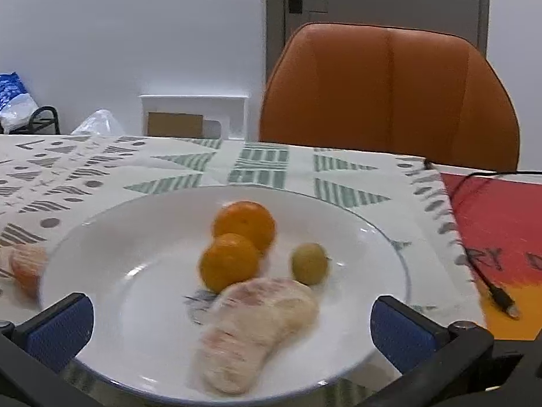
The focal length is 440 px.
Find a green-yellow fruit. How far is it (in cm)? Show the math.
Pixel: (309, 259)
Opposite edges: (290, 264), (328, 264)
Size in pixels = 328 - 290 = 38 px
Physical size ≈ 2.3 cm
Distance = focal length * physical size / size in pixels = 440 * 2.3 / 38 = 26.6 cm
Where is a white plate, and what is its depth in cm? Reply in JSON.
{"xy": [134, 254], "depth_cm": 28.8}
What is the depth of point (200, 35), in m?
1.68
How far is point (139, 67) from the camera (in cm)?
178.5
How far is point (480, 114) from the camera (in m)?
0.67
